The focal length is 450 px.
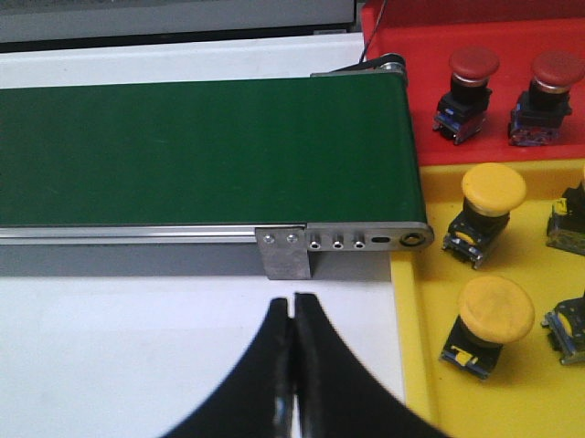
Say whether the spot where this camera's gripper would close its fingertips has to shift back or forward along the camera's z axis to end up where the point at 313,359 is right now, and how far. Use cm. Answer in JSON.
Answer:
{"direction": "back", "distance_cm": 3.4}

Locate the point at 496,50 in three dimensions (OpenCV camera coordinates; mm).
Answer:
(221, -168, 484)

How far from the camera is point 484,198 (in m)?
0.279

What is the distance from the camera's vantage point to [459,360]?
0.274m

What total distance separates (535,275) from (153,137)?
0.302 metres

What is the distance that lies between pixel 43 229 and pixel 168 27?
33.5 centimetres

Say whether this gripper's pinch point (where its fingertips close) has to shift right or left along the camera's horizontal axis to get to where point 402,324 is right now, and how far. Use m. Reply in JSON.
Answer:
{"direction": "right", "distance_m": 0.068}

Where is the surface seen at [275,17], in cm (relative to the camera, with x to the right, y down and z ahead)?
(-1.6, -22.4, 53.2)

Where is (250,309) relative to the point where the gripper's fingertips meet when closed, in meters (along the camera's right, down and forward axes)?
(-0.032, 0.043, 0.218)

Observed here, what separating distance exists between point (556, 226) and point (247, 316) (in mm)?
230

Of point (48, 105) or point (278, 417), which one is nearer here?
point (278, 417)

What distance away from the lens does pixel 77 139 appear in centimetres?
35.5

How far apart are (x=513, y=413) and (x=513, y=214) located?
15.3 centimetres

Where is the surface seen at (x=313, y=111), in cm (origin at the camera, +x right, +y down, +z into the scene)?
(1.9, -7.5, 35.1)

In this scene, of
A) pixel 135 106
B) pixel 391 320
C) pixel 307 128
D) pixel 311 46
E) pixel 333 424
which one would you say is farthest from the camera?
pixel 311 46

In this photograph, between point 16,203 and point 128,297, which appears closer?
point 16,203

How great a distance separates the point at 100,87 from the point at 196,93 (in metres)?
0.088

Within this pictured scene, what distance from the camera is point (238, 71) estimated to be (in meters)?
0.509

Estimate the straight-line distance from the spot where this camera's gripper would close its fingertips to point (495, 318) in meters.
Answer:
0.158

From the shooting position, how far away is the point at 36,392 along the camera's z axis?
0.312 m

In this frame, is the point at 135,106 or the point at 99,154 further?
the point at 135,106

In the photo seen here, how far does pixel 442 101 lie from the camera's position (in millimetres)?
389

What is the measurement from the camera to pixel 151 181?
323 mm

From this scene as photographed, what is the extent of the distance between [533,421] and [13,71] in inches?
24.80

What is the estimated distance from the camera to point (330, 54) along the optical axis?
51.3 cm

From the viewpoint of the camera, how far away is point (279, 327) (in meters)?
0.094

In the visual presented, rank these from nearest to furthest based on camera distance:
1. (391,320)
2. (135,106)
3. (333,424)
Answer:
(333,424) < (391,320) < (135,106)
